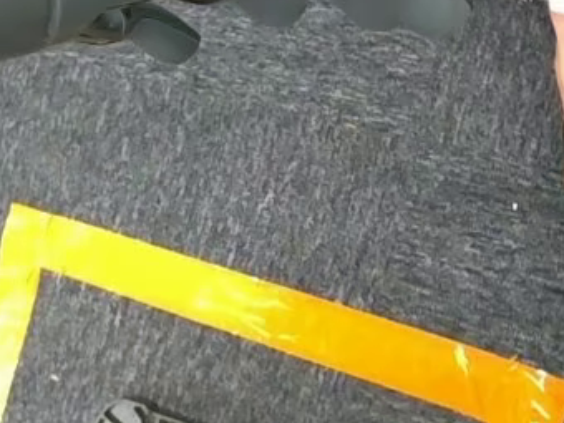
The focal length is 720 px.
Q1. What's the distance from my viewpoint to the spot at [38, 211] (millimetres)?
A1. 684

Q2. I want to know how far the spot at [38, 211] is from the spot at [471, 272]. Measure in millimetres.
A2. 403

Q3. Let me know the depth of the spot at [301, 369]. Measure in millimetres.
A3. 609

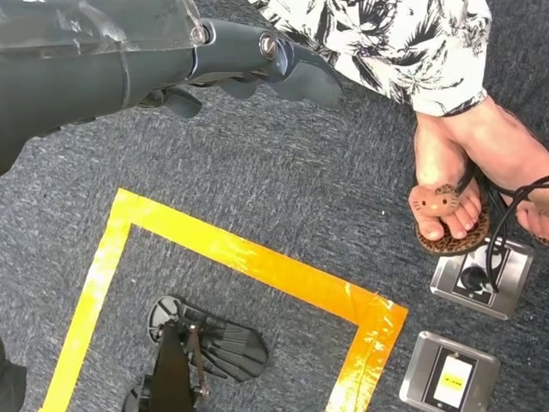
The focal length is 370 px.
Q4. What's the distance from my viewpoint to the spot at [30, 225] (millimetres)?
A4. 704

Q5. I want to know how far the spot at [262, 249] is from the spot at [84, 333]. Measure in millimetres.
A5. 381

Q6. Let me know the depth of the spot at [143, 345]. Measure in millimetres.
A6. 641

